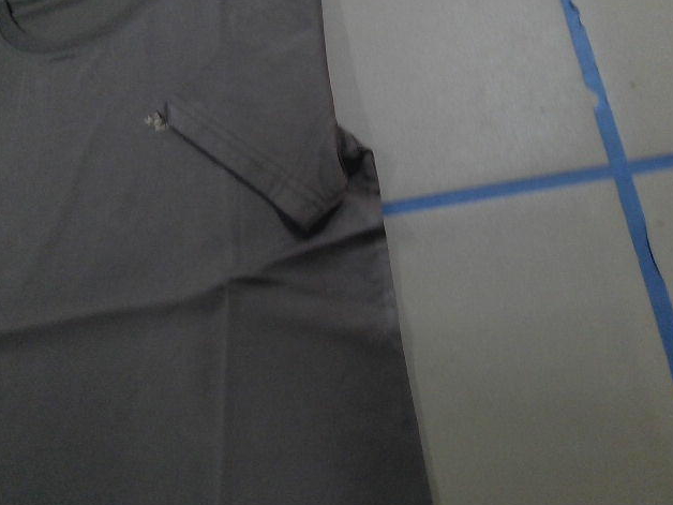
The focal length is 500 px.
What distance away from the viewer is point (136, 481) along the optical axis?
0.992ft

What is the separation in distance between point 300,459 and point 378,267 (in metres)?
0.122

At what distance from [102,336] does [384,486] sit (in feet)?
0.695

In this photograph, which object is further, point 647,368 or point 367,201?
point 367,201

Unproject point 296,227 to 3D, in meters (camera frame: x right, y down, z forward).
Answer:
(-0.027, -0.017, 0.332)

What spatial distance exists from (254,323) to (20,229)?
0.715 ft

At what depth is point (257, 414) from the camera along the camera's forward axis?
298 mm

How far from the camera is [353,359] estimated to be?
0.296 meters

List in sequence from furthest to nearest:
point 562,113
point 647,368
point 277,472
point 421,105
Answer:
point 421,105 > point 562,113 > point 277,472 > point 647,368

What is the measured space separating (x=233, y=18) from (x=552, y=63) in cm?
25.3

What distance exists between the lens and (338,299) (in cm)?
31.0

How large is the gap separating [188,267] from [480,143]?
0.213m

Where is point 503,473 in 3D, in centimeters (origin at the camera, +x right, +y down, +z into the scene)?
(8.7, 11.6, 25.9)

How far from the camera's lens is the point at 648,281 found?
27.1cm

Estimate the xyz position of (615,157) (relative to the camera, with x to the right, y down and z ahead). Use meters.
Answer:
(0.168, -0.057, 0.298)

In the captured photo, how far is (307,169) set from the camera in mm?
342

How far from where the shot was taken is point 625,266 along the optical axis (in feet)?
0.907

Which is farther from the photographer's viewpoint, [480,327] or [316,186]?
[316,186]

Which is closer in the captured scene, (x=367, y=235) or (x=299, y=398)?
(x=299, y=398)

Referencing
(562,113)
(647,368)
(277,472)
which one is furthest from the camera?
(562,113)

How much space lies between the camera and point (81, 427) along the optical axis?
1.058 ft

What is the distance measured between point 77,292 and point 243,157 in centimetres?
15.4

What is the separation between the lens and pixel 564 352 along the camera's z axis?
0.887ft
